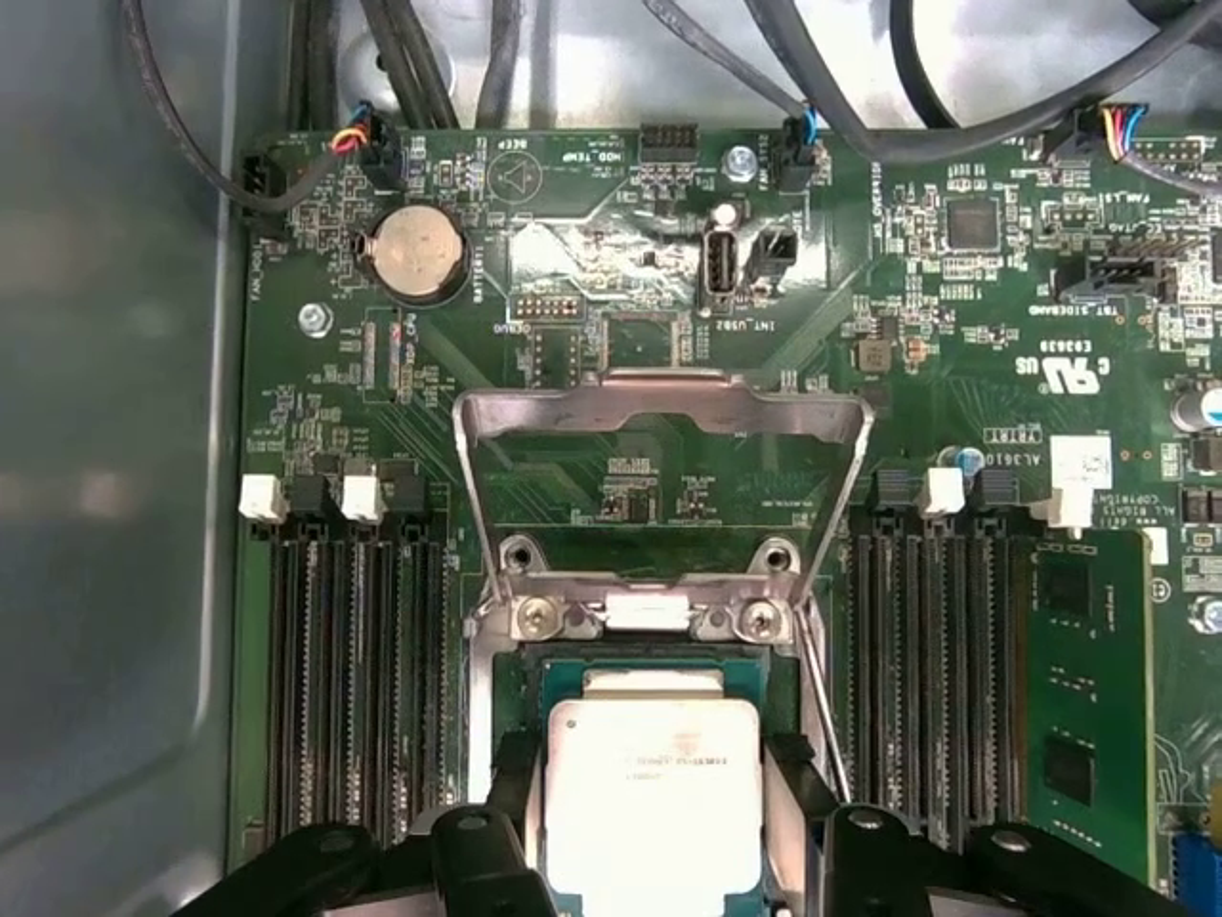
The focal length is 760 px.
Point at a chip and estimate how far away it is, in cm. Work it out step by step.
Location: (974, 230)
Endpoints: (972, 199), (972, 249)
Size in the image = 249 - 199 = 50 px
True size ≈ 1.1 cm
Depth = focal length · true size / size in the image = 760 · 1.1 / 50 = 16.7 cm
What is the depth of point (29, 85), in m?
0.111
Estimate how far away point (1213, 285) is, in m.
0.165
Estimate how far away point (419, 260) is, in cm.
16.3
